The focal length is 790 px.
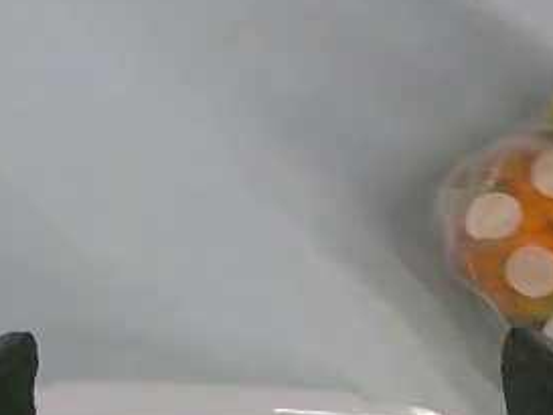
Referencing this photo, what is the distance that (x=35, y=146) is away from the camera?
1.604ft

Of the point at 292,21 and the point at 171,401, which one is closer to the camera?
the point at 171,401

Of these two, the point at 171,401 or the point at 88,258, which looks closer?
the point at 171,401

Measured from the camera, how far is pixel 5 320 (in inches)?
17.90

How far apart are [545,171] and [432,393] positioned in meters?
0.152

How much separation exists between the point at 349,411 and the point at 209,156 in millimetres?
201

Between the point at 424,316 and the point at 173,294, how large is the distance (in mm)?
155

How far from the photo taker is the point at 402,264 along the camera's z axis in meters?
0.494

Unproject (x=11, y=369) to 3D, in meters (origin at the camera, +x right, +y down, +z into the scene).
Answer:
(-0.045, 0.027, 0.132)

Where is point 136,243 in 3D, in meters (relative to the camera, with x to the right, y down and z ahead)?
(-0.085, 0.021, 0.478)

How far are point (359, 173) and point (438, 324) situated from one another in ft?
0.355

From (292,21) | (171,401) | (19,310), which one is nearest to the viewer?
(171,401)

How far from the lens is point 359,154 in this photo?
1.679 feet

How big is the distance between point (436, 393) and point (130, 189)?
225 mm

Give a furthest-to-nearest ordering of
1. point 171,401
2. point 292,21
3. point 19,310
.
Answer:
point 292,21 → point 19,310 → point 171,401

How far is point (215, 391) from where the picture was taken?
36.7 centimetres

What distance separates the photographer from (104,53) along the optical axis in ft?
1.682

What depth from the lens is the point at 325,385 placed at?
0.465 metres

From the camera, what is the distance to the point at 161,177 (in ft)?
1.615

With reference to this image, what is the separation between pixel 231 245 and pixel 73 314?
0.103 metres

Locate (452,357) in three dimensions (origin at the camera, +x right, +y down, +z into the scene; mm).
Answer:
(108, 91, 481)

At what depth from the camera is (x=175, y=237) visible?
48.2cm
